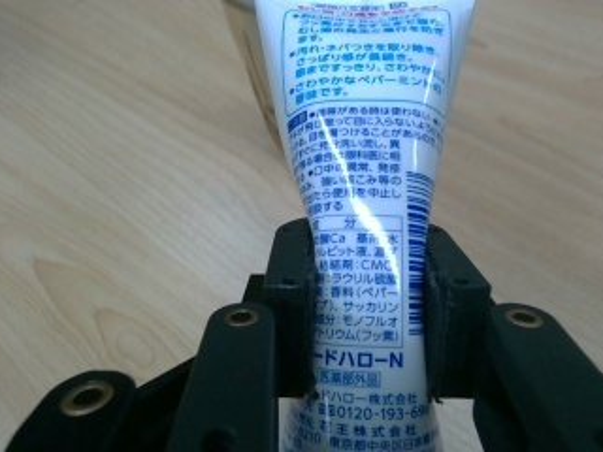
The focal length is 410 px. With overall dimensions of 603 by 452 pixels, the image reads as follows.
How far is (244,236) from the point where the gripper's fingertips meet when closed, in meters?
0.13

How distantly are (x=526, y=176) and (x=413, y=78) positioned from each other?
6.51 inches

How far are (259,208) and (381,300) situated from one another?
0.535ft

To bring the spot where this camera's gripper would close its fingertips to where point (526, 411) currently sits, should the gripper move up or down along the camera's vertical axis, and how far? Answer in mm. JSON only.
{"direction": "down", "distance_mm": 19}

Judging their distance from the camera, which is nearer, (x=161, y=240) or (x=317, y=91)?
(x=317, y=91)

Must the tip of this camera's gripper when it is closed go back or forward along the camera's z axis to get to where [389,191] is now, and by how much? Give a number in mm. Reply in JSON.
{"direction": "back", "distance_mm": 27}

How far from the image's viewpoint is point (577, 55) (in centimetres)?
25.1

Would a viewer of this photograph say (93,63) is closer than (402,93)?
No

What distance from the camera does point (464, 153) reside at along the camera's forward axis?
23.1 centimetres

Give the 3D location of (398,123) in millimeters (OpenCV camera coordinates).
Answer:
(21, -22, 86)

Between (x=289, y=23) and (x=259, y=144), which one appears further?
(x=259, y=144)

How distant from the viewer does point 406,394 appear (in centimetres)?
7.8

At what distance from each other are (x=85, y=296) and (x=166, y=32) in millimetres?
212

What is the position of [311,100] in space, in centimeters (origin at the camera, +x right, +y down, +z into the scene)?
(0.2, -2.7, 8.9)

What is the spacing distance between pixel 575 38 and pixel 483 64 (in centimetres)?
6.4

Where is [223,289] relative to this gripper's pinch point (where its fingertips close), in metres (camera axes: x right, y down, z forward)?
(-0.055, 0.027, 0.105)

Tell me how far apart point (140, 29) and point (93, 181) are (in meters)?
0.14

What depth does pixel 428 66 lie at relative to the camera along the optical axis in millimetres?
87

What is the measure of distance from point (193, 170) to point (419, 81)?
19.3cm

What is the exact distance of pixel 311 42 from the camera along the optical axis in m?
0.09

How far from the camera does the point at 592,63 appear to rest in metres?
0.25

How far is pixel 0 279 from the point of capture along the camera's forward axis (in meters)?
0.24

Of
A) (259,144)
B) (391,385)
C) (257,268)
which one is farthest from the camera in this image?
(259,144)

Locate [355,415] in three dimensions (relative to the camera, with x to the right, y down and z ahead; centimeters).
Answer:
(1.0, 3.6, 7.8)

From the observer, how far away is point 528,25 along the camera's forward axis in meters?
0.27

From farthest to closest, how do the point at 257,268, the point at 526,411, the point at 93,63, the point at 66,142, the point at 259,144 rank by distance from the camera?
the point at 93,63 → the point at 66,142 → the point at 259,144 → the point at 257,268 → the point at 526,411

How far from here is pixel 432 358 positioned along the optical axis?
0.08 m
